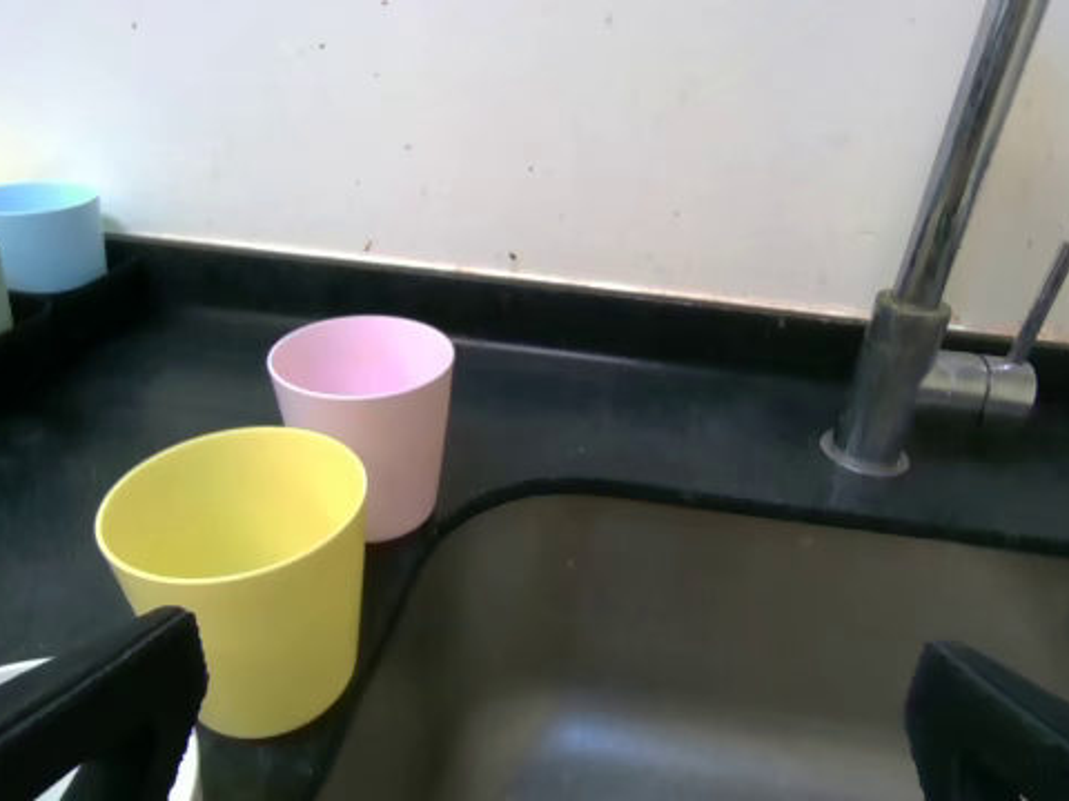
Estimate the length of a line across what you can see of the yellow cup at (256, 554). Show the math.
Real size ≈ 9.8 cm
Endpoints: (194, 439), (335, 697)
Size in the image = sqrt((335 - 194)^2 + (697 - 439)^2) = 294 px
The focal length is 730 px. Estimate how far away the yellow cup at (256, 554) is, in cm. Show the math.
Distance from the camera = focal length * real size / size in the image = 730 * 9.8 / 294 = 24.3 cm
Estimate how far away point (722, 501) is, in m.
0.367
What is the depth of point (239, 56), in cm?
43.9
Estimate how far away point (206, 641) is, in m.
0.208
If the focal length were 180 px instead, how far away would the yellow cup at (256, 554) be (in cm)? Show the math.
Distance from the camera = focal length * real size / size in the image = 180 * 9.8 / 294 = 6.0 cm
